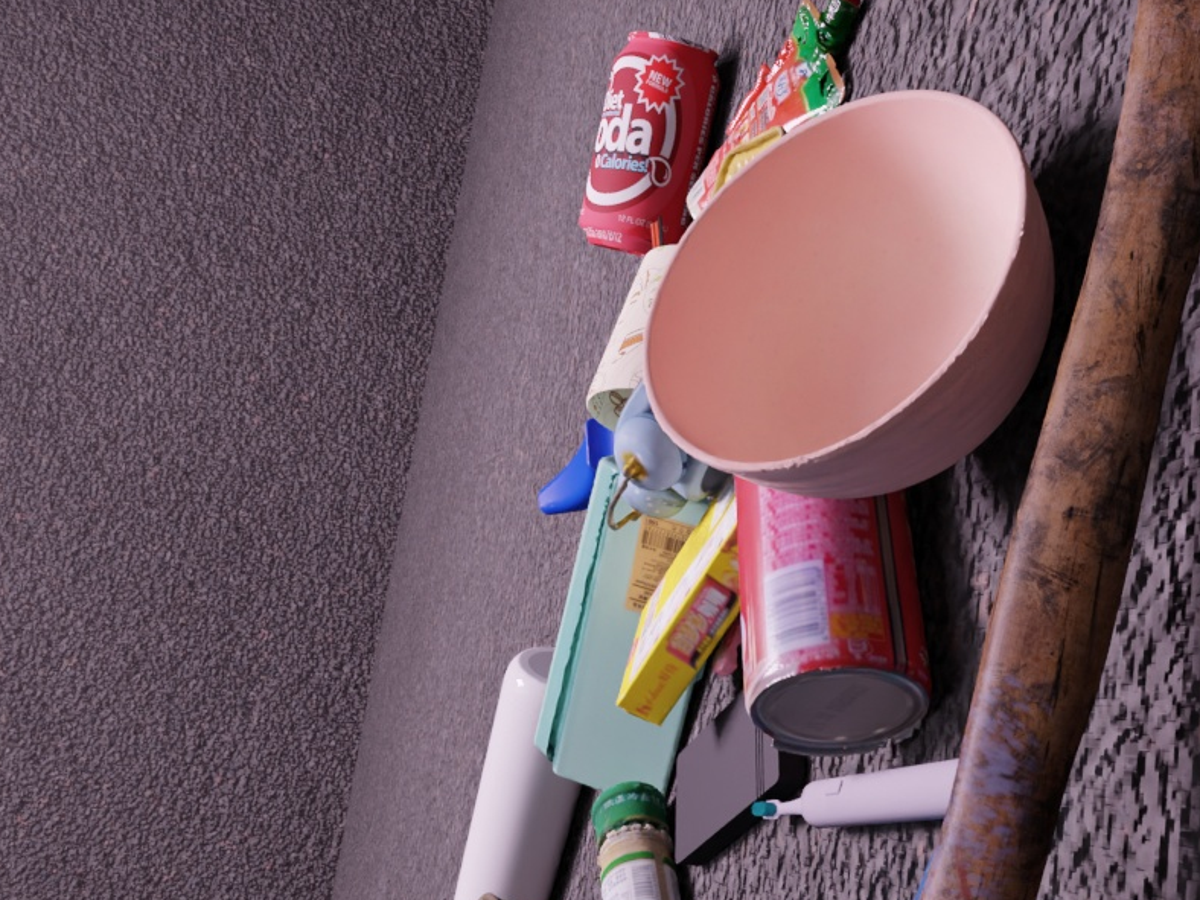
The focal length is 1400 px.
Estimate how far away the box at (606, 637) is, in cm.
75.9
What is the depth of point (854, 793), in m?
0.506
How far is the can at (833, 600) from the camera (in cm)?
52.6
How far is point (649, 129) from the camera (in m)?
0.912
